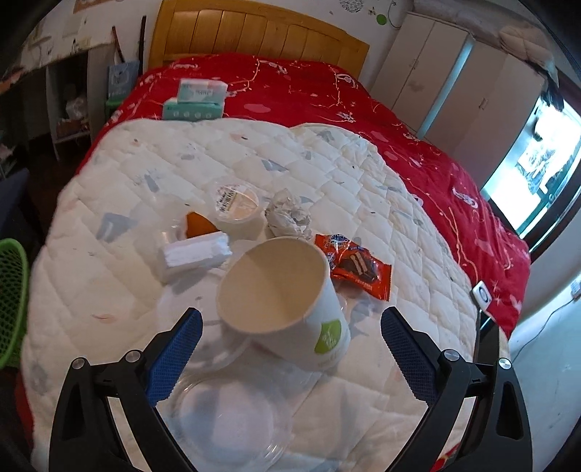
Between the point at [406, 132] and the point at [270, 150], the lens is nearest to the point at [270, 150].
Judging by eye, the point at [104, 229] is 7.3 in from the camera.
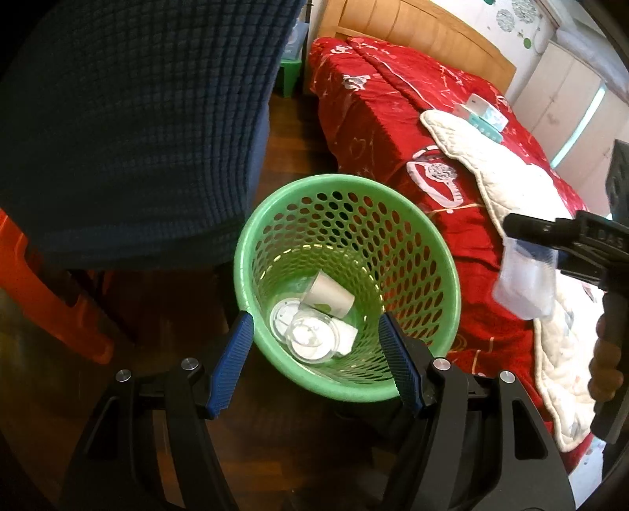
Between the point at [215, 317] and the point at [118, 319], the lens is nearest to the point at [118, 319].
Judging by eye, the point at [366, 100] is 22.8 in from the camera.
